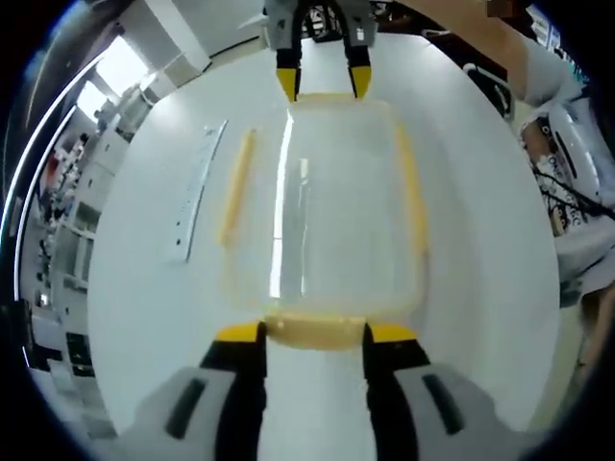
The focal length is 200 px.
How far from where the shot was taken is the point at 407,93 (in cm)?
26.8

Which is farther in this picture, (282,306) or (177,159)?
(177,159)

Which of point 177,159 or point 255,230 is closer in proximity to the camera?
point 255,230

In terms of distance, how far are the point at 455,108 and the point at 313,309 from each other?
0.39 meters

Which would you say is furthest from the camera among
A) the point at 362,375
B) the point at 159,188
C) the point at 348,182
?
the point at 159,188

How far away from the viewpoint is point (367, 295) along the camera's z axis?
189 mm

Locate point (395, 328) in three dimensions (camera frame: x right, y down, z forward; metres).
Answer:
(0.044, 0.051, 0.091)

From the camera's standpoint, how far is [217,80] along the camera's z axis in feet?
1.54

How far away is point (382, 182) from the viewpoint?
0.22 metres

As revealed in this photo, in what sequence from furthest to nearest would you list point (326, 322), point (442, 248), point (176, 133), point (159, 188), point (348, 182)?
point (176, 133) > point (159, 188) > point (348, 182) > point (442, 248) > point (326, 322)

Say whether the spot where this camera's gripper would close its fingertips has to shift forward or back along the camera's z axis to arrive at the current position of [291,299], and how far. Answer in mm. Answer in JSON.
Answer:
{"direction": "forward", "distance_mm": 80}

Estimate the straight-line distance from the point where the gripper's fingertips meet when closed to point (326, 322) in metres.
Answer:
0.02

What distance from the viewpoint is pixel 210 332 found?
211 millimetres

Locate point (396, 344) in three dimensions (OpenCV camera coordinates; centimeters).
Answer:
(4.0, 5.3, 7.8)

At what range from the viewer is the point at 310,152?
0.861 feet

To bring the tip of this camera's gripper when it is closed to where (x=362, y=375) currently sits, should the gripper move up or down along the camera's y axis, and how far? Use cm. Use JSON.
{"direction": "down", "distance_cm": 9.4}

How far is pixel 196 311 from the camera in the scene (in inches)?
8.82

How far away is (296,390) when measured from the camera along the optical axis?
6.63 inches

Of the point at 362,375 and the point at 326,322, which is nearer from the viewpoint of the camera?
the point at 326,322

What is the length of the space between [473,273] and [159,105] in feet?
3.80

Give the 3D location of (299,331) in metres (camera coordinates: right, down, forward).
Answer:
(-0.007, 0.060, 0.110)

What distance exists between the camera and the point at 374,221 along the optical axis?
212 millimetres

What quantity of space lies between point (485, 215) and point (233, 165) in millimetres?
363

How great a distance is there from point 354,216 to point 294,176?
0.10m

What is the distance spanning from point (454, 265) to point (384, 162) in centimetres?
14.8

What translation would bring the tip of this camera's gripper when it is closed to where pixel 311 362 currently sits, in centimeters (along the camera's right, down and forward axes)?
(0.2, 8.5, 5.3)

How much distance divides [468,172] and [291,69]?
0.25 metres
